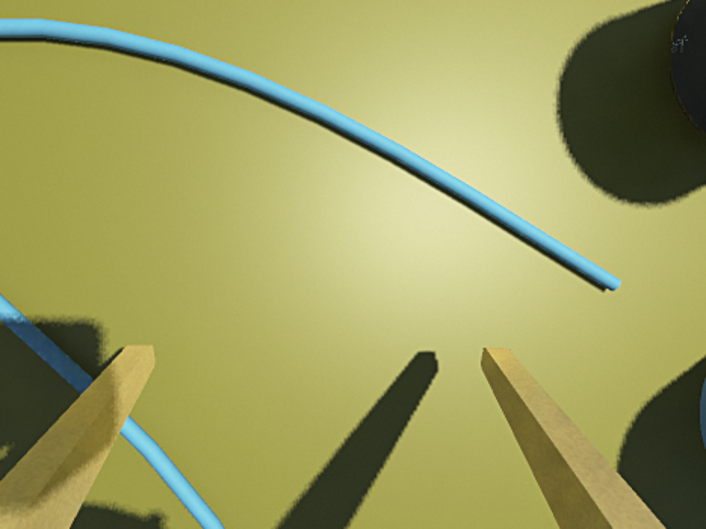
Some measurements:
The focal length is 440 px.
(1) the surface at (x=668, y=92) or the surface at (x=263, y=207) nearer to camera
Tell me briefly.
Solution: The closer one is the surface at (x=263, y=207).
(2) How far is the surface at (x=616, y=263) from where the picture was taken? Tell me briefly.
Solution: Roughly 16.2 centimeters.
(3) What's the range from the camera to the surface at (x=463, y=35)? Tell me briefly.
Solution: The depth is 15.4 centimeters.
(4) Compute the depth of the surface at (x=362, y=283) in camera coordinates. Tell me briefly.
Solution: Roughly 14.5 centimeters from the viewpoint.
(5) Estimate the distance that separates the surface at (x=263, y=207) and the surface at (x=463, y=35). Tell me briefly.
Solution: Estimated: 9.1 centimeters.
